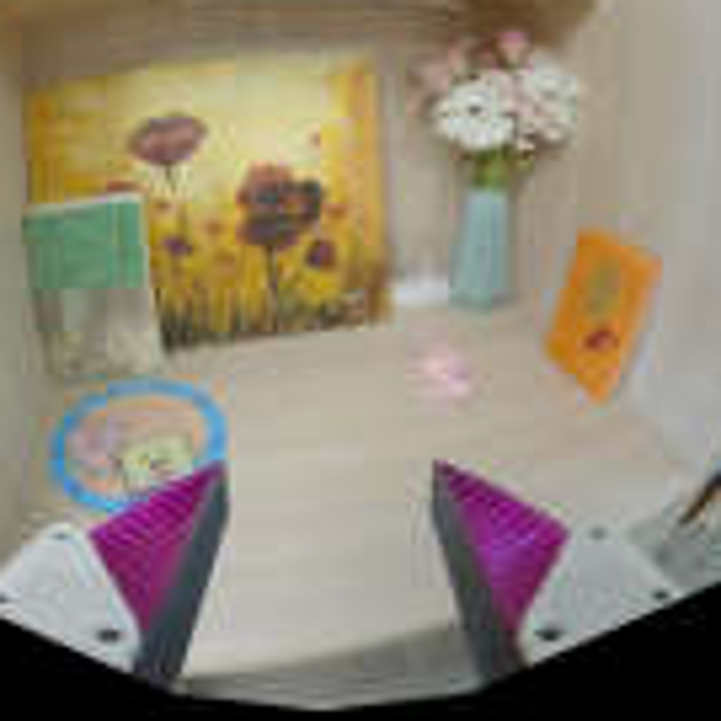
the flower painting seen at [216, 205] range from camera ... 0.575 meters.
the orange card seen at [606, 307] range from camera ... 0.520 meters.
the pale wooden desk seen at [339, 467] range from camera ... 0.480 meters.
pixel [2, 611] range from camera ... 0.060 meters.
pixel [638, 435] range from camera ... 0.497 meters.
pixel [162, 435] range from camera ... 0.502 meters.
